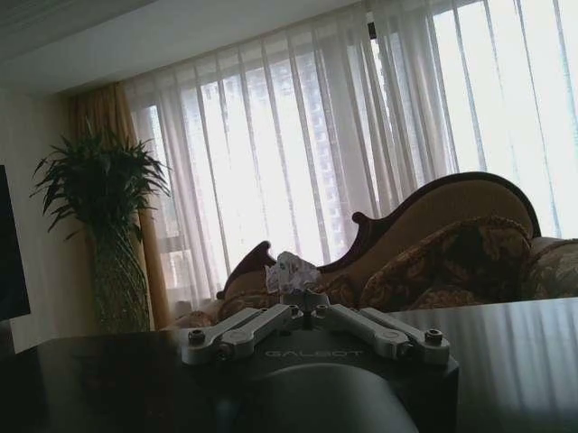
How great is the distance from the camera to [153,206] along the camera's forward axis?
2830 mm

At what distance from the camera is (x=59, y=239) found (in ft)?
8.522

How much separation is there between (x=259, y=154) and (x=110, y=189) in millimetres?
1028

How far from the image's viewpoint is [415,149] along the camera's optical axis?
7.577ft

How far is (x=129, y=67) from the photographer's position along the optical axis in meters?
2.434

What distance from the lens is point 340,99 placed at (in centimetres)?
240.1

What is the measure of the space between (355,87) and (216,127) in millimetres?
1050

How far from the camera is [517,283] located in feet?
4.454

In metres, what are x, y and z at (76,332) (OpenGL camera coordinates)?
(-1.538, -0.836, -2.564)

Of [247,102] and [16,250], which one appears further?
[247,102]

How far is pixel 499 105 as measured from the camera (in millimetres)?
2162

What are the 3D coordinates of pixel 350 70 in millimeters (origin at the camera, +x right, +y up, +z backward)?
(443, 1005, -2368)

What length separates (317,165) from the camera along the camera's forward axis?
2458 mm

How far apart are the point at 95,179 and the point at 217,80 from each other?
3.909 feet

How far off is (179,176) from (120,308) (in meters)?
1.068

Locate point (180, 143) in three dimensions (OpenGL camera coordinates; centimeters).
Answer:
(-81.9, 58.8, -273.7)

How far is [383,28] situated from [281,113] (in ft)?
2.870

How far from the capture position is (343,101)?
2396mm

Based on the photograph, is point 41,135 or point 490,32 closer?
point 490,32

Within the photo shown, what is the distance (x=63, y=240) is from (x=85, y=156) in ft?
3.387
